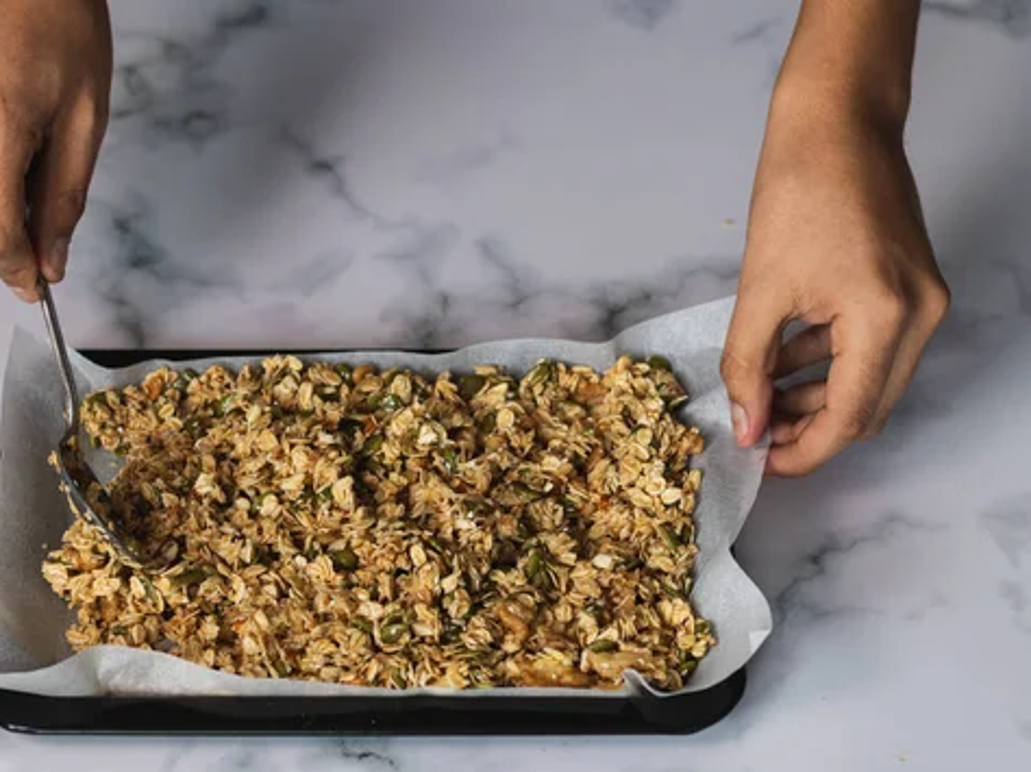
Q1. The black baking tray at (333, 710) and the white parchment paper at (88, 673): distance? Measure in cm.
A1. ~8.8cm.

Q2. Checking: how far is the spot at (396, 314) from my camera right now? Measure in cm.
A2. ~101.8cm.

Q3. how far away is the metal spoon at (72, 442) from the camera in this shot
Measure in cm.
A3. ~90.2cm.

Q4. How far does the white parchment paper at (88, 673) lie from the point of view of this shot? Measure in cm.
A4. ~84.3cm.

Q5. In this picture, how far from the camera is the black baking tray at (333, 710)? Measure in cm.
A5. ~83.9cm.

Q6. Does the spot at (216, 1) lie beyond 90cm of the camera? Write 1 for yes and 0 for no.
A6. 1

Q7. Estimate the distance between the camera and the spot at (333, 377). Measure in cm.
A7. ~92.8cm.

Q8. Is the spot at (386, 627) less than 100cm out from the lens? Write 1 for yes and 0 for no.
A8. 1

